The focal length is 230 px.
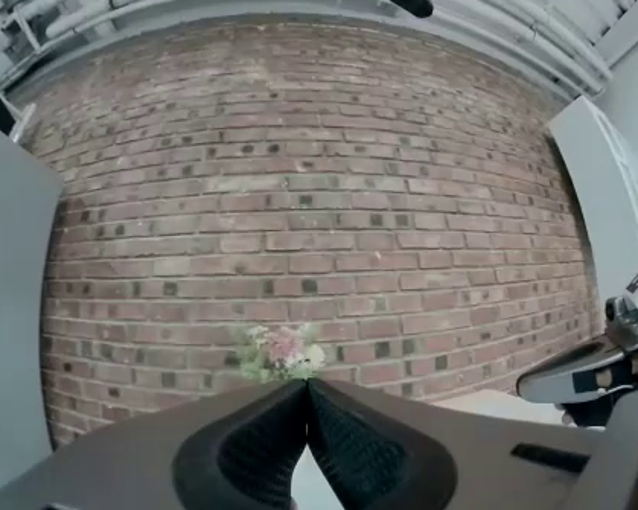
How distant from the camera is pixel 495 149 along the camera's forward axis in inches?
32.94

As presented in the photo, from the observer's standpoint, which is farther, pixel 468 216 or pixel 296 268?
pixel 468 216

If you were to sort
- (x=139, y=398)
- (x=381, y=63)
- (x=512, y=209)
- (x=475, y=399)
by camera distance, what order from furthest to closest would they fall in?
(x=381, y=63) > (x=512, y=209) > (x=475, y=399) > (x=139, y=398)

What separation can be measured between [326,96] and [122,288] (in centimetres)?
92.9

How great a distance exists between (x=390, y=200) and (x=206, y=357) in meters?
0.69

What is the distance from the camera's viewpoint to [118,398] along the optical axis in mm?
441

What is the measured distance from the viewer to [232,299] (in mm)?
558

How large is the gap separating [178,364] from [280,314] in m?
0.30

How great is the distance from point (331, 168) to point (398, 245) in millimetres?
308

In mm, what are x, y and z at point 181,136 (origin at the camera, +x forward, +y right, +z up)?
(653, -451, 405)

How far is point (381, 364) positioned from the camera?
570 millimetres

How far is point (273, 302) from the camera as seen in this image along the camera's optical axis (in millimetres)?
570

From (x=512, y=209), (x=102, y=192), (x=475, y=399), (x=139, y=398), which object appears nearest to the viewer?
(x=139, y=398)

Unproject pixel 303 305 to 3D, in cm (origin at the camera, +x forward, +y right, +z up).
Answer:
(57.9, -3.9, -12.9)

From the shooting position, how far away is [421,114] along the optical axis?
2.655 feet

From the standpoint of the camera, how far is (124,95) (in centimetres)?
67.6

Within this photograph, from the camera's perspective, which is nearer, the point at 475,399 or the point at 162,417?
the point at 162,417

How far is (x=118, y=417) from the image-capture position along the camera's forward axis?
0.42 meters

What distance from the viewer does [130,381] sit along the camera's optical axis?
461 mm

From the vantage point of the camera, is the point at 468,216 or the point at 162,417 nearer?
the point at 162,417

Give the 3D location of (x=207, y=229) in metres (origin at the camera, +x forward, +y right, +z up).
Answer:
(0.592, -0.305, 0.074)

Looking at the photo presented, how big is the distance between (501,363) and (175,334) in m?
1.01

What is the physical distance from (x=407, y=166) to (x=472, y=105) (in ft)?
2.06
